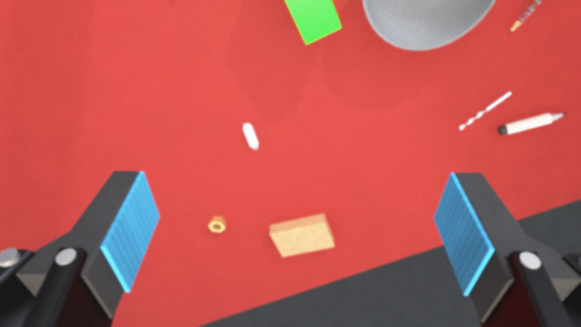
Query: The spot at (177,65), left or right of the fingertips, and how much?
Result: 149 millimetres left.
Query: What's the approach-axis offset to the drill bit at (487,109) from the fingertips?
Result: 329 millimetres.
Query: how far ahead along the gripper direction is the spot at (177,65)
Result: 330 millimetres.
Query: How much does the wrist need to advance for the fingertips to be even with the plug at (251,135)?
Result: 322 millimetres.
